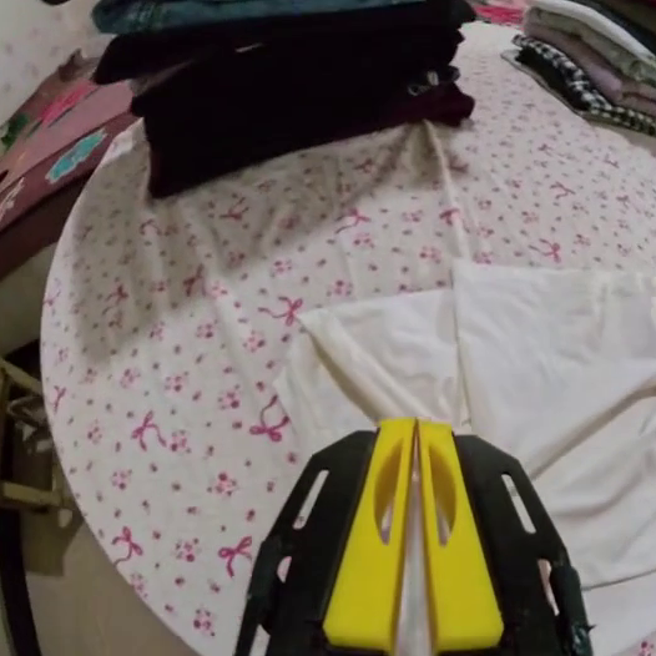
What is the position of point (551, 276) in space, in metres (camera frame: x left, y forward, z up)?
(-0.218, 0.309, 0.064)

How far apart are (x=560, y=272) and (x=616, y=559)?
0.282 meters

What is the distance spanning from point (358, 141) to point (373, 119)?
0.039 m

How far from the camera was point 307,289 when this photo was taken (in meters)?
0.336

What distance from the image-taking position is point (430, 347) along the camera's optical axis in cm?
28.1

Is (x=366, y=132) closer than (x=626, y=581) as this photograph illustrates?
No

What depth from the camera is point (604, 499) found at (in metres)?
0.190

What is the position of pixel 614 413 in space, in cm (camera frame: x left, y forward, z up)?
(-24.5, 22.9, -6.1)

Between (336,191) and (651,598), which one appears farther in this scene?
(336,191)

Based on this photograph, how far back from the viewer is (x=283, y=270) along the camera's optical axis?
13.91 inches

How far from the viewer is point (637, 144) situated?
459mm

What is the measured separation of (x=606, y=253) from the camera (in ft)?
1.058

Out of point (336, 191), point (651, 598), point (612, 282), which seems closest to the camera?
point (651, 598)

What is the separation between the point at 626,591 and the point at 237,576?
12.51 inches

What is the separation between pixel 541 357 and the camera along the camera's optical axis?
265mm

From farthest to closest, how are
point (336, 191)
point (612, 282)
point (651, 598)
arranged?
point (336, 191) → point (612, 282) → point (651, 598)

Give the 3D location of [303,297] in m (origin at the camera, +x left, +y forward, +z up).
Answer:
(0.023, 0.332, 0.029)

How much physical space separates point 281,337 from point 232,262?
0.112 meters

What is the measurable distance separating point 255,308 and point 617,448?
0.348 metres

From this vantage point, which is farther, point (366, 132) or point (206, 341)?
point (366, 132)

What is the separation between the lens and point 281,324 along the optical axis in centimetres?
32.0

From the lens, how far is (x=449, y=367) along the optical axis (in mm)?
270

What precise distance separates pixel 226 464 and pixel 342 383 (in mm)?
113
